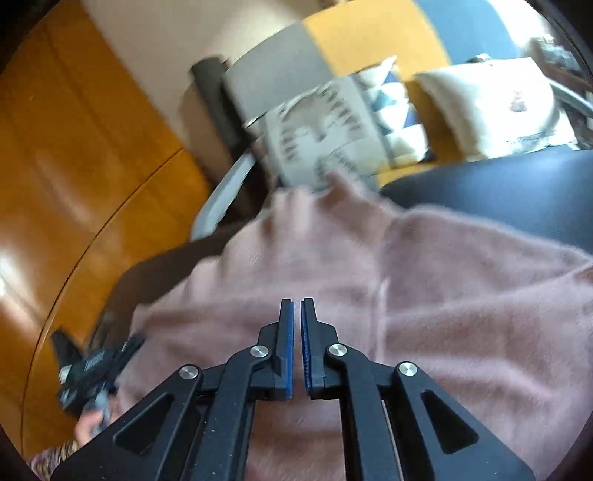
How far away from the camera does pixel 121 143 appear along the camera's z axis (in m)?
0.77

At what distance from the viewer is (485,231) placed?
0.13 m

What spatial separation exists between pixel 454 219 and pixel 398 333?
0.337 ft

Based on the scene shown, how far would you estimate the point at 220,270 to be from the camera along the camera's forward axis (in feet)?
0.90

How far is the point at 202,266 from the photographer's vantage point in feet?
0.96

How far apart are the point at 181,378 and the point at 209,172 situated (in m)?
1.39

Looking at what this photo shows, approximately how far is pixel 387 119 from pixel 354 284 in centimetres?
52.4

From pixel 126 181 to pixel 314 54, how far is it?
923mm

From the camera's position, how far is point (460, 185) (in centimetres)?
18.9

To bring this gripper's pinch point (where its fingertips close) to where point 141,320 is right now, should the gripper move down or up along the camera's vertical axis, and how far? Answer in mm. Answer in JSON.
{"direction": "down", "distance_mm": 84}

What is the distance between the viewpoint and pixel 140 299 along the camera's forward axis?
435mm

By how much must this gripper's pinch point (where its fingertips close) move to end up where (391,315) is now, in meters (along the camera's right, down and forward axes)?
(0.063, 0.008, 0.002)

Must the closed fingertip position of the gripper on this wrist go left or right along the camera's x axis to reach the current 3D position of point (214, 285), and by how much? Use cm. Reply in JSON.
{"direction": "left", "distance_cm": 9.5}

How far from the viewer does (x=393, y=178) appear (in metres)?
0.56

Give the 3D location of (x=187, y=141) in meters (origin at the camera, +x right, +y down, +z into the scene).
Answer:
(-0.617, -0.610, 1.134)

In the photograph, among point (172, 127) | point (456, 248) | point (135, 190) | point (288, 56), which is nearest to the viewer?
point (456, 248)

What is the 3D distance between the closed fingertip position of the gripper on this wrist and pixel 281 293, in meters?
0.07

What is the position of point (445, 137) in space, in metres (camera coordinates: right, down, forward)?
(0.442, -0.312, 0.492)

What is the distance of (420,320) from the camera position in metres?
0.12

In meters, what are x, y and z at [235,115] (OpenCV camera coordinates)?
(-0.233, -0.528, 0.795)

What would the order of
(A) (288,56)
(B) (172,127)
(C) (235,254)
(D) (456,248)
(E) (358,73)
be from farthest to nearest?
(B) (172,127) > (A) (288,56) > (E) (358,73) > (C) (235,254) > (D) (456,248)

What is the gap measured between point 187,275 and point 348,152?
0.50 metres

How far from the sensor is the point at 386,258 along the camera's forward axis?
169mm

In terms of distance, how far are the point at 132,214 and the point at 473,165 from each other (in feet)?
3.67

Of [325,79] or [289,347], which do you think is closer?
[289,347]

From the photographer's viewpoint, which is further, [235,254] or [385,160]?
[385,160]

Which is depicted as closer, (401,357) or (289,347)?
(289,347)
